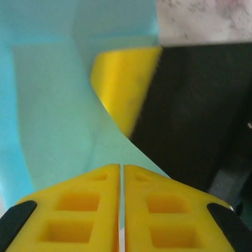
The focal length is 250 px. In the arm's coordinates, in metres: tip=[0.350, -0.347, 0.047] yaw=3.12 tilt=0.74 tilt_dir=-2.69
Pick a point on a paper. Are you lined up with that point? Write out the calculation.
Paper: at (46, 46)
Spot straight below the gripper: (80, 150)
Gap right in the picture ≈ -0.015 m
Gap up in the picture ≈ 0.050 m
Picture right, in the arm's axes = (cos(yaw), sin(yaw)) = (cos(3.12), sin(3.12)) = (-1.000, 0.022)
Picture up, in the arm's axes = (-sin(yaw), cos(yaw)) = (-0.022, -1.000)
Move = gap right × picture right + gap up × picture up = -0.015 × (-1.000, 0.022) + 0.050 × (-0.022, -1.000) = (0.014, -0.050) m
Target = tip + move = (0.350, -0.347) + (0.014, -0.050) = (0.364, -0.397) m
Length of the move = √(0.014² + (-0.050)²) = 0.052 m
Lined up (within 0.02 m)? 0.052 ≥ 0.02, so no
